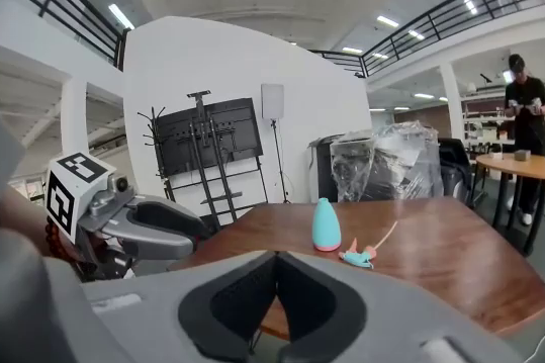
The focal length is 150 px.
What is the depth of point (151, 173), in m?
1.621
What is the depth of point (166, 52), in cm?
134.0
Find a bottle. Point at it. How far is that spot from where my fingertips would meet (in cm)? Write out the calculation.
Where the fingertips would meet: pixel (269, 246), depth: about 10.7 cm
Bottle: pixel (328, 238), depth: about 38.3 cm
Ahead = object depth - fingertip depth = 38.3 - 10.7 = 27.6 cm
Right of the fingertips: about 13.9 cm
Down from the fingertips: about 11.9 cm
Total distance = sqrt(ahead^2 + right^2 + down^2) = sqrt(27.6^2 + 13.9^2 + 11.9^2) = 33.1 cm
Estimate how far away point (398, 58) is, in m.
2.720
